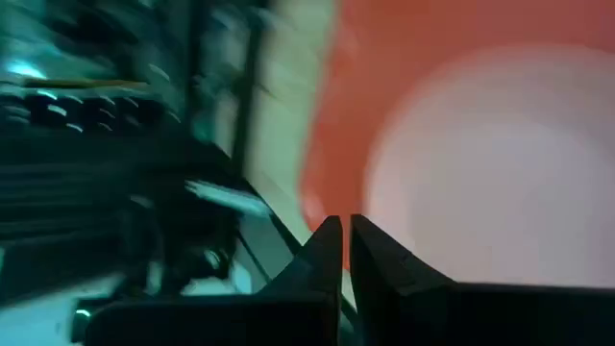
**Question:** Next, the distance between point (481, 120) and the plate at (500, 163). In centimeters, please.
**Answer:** 3.8

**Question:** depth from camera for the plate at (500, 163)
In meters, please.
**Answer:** 0.239

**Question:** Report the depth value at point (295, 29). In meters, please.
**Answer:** 0.484

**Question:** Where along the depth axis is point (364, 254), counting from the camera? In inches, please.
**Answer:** 3.0

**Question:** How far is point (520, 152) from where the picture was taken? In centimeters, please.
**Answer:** 22.7

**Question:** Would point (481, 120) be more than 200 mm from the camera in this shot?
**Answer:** Yep

